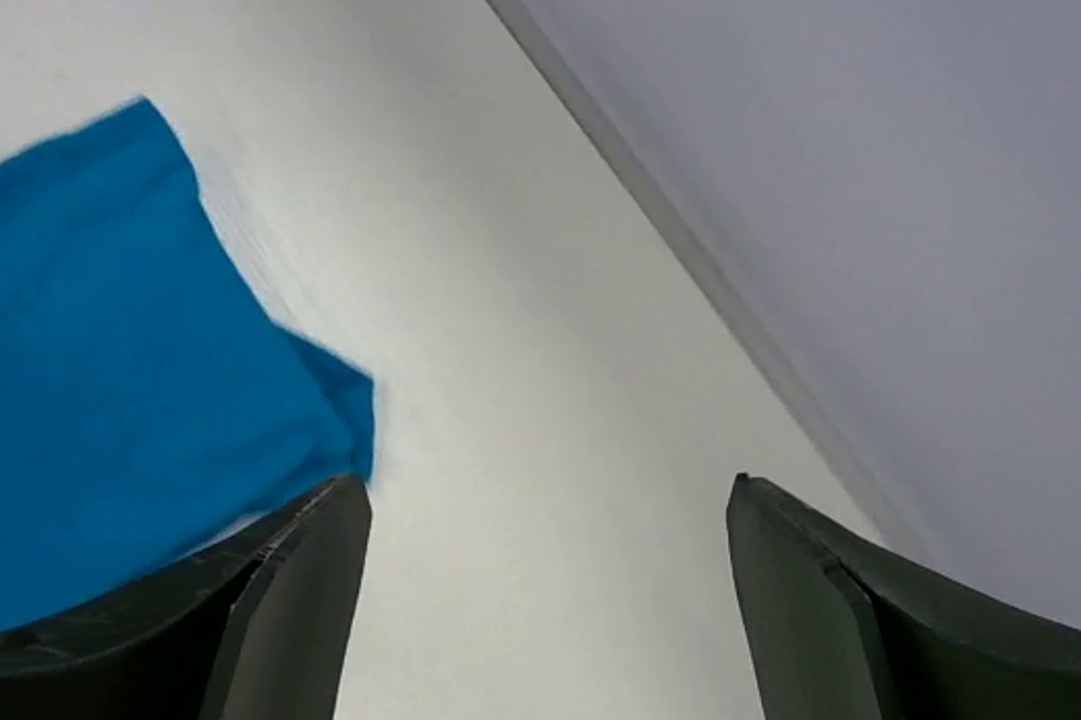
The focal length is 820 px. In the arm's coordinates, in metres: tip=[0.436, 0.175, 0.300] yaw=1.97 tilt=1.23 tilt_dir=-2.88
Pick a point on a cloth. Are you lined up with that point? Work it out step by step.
Cloth: pixel (100, 401)
Going straight down, the gripper lands at: (345, 610)
Offset right in the picture ≈ -0.128 m
Offset up in the picture ≈ 0.095 m
Picture right, in the arm's axes = (cos(yaw), sin(yaw)) = (cos(1.97), sin(1.97)) = (-0.389, 0.921)
Picture up, in the arm's axes = (-sin(yaw), cos(yaw)) = (-0.921, -0.389)
Move = offset right × picture right + offset up × picture up = -0.128 × (-0.389, 0.921) + 0.095 × (-0.921, -0.389) = (-0.038, -0.155) m
New position = tip + move = (0.436, 0.175) + (-0.038, -0.155) = (0.398, 0.020) m
Length of the move = √((-0.038)² + (-0.155)²) = 0.160 m
Lined up (within 0.02 m)? 0.160 ≥ 0.02, so no
